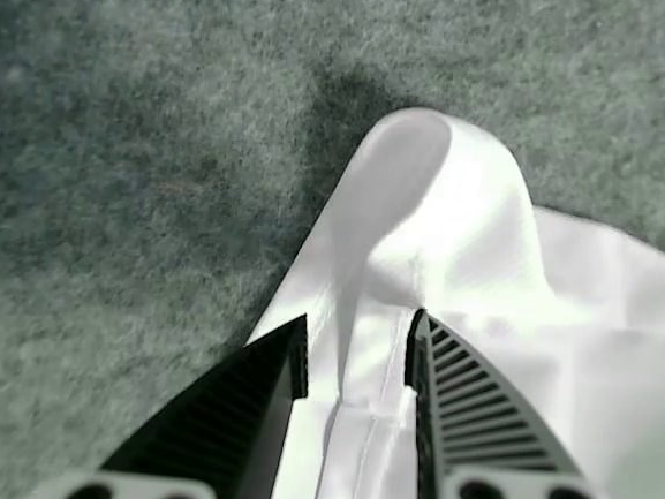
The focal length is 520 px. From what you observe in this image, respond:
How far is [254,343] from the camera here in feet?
0.384

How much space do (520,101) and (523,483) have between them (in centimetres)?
10.2

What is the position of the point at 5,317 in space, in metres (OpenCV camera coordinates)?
(-0.093, 0.019, 0.148)

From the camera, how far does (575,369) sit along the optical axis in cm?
15.1

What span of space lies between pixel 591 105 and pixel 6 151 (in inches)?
6.22

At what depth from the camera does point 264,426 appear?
0.095 meters

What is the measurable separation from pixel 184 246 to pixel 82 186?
31 mm

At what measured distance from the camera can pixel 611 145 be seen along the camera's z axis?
0.145m

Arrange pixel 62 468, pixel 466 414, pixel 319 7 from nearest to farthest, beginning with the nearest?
pixel 466 414, pixel 319 7, pixel 62 468

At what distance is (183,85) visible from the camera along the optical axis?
0.138m

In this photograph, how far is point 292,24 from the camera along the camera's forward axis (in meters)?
0.136

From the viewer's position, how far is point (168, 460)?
0.272 feet

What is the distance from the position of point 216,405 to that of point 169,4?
10.1 centimetres

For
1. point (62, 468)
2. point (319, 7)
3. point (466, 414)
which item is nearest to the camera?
point (466, 414)

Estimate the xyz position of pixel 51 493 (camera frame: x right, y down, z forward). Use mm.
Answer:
(-38, 33, 70)

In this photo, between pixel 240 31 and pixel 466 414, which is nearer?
pixel 466 414

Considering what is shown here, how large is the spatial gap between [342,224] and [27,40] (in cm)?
9.4

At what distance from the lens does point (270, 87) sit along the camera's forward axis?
0.455 feet

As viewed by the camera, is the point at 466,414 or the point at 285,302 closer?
the point at 466,414

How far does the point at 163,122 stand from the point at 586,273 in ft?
0.405

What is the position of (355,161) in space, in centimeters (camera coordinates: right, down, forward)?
(0.6, -2.4, 14.2)

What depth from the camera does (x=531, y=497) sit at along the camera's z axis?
0.071 meters
